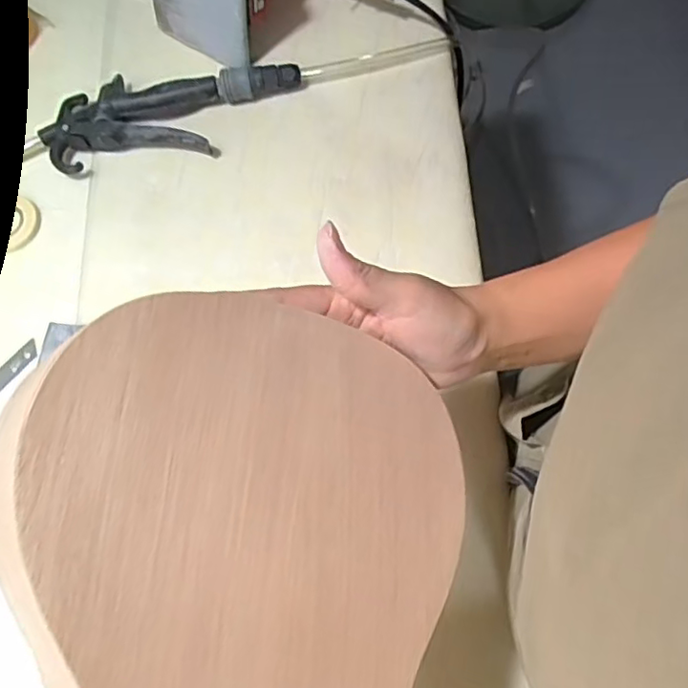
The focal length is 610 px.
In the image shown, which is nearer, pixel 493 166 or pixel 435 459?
pixel 435 459

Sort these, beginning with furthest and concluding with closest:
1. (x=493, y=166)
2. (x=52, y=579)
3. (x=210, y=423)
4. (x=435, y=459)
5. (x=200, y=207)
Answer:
(x=493, y=166)
(x=200, y=207)
(x=435, y=459)
(x=210, y=423)
(x=52, y=579)

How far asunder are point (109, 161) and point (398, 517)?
437 millimetres

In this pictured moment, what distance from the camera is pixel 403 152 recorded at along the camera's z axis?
0.547 m

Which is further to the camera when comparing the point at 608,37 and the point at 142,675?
the point at 608,37

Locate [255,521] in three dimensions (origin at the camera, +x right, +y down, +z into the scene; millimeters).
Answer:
(-34, 68, 235)

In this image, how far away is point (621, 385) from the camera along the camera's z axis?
0.204m

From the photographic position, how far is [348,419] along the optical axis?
0.272 meters

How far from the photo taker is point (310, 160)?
0.546 m

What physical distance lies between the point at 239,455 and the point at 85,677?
8.6 cm

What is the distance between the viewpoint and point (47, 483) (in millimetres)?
191

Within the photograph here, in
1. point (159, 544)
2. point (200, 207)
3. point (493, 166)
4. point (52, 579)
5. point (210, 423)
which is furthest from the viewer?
point (493, 166)

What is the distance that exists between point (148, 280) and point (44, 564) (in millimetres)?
368

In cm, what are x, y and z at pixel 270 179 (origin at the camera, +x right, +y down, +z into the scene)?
(-6.4, -14.5, 53.9)

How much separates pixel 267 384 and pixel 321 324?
0.039 meters

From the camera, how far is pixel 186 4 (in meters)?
0.554

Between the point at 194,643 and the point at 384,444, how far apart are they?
0.375ft

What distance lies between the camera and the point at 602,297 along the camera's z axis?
1.010 feet

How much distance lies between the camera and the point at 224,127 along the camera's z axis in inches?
21.69

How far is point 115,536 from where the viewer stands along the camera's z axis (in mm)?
200

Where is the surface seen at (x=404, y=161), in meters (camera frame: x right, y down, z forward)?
(0.054, -0.162, 0.545)

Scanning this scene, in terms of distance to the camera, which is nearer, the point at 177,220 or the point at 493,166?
the point at 177,220

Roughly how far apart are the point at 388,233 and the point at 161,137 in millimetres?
220
